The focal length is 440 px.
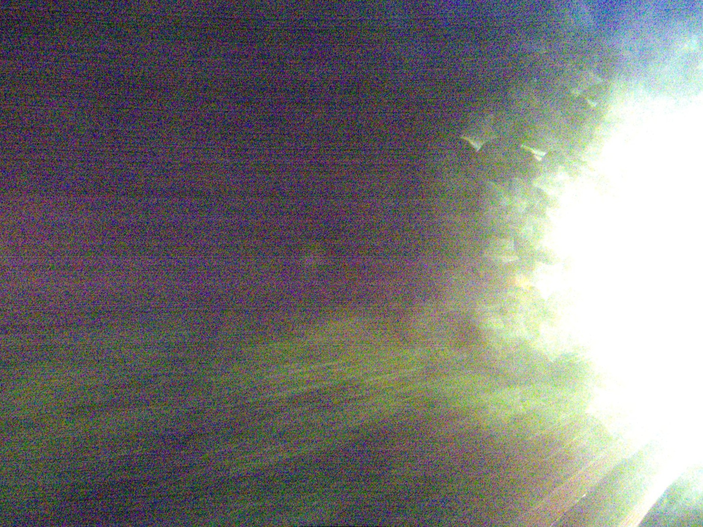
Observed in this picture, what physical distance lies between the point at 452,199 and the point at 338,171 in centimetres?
298

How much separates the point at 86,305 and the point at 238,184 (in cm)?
302

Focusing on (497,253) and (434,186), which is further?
(434,186)

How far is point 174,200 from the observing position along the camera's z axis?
4.90 metres

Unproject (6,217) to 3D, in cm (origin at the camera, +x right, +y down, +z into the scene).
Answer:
(-276, -36, 342)

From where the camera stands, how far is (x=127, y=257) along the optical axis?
3.93 metres

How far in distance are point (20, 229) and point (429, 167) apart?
7.81 m

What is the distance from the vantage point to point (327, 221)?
6.57 m

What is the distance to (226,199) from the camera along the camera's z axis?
5613mm

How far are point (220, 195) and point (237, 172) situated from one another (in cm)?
78

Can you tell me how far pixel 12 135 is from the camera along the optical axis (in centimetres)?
435

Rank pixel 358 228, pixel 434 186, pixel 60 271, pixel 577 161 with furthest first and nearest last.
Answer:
pixel 577 161 → pixel 434 186 → pixel 358 228 → pixel 60 271

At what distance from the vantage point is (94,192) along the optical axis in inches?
174

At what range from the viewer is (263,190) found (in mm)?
6356

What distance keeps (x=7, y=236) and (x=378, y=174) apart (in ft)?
18.8

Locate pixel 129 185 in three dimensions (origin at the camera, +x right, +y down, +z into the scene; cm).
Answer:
(-246, -83, 477)

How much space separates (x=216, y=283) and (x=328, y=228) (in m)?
2.46

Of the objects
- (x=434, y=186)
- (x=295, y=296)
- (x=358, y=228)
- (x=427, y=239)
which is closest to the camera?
(x=295, y=296)

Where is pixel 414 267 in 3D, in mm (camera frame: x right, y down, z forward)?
(988, 64, 6826)

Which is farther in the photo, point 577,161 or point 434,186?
point 577,161

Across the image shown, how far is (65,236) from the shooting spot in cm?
358

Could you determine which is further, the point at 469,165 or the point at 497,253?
the point at 469,165

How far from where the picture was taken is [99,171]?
15.2 feet
